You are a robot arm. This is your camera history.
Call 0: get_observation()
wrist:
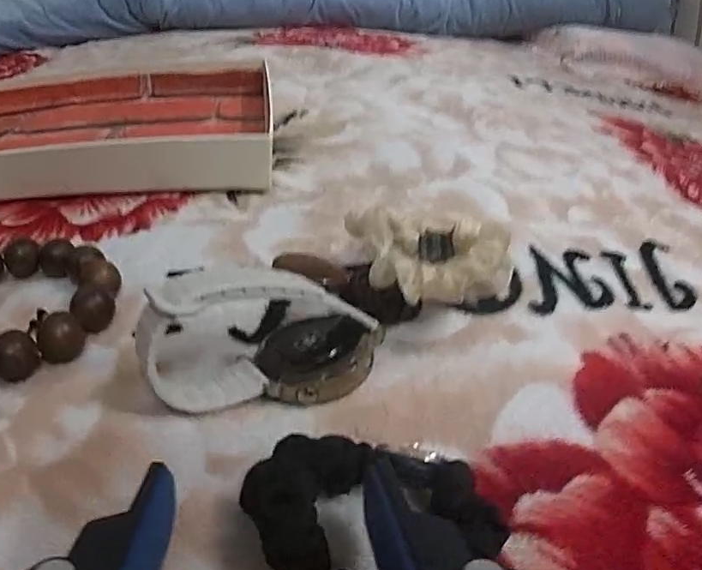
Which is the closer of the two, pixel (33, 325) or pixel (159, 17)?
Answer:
pixel (33, 325)
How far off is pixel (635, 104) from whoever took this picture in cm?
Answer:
66.3
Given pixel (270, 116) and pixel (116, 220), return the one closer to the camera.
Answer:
pixel (116, 220)
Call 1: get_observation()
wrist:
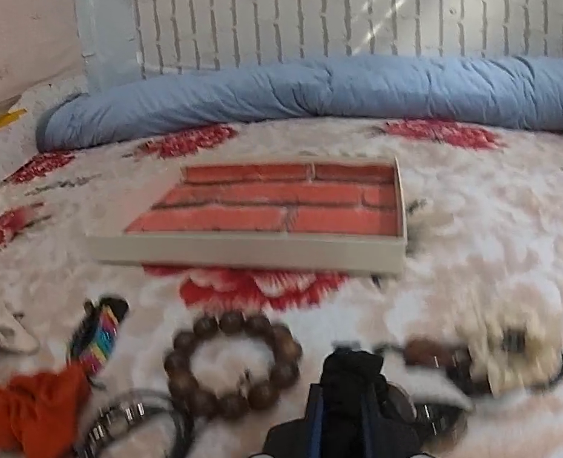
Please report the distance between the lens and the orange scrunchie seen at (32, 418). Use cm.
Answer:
15.9
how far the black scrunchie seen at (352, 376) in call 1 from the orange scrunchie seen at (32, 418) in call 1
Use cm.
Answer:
18.3
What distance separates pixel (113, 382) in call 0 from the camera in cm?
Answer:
16.9
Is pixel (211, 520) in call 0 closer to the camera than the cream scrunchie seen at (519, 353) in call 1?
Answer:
yes
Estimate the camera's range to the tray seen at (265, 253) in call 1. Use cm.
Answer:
33.0
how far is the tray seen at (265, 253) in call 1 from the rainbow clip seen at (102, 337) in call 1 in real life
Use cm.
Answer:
15.7
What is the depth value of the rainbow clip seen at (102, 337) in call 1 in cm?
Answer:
25.4
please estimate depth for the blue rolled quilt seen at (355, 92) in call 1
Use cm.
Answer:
87.7
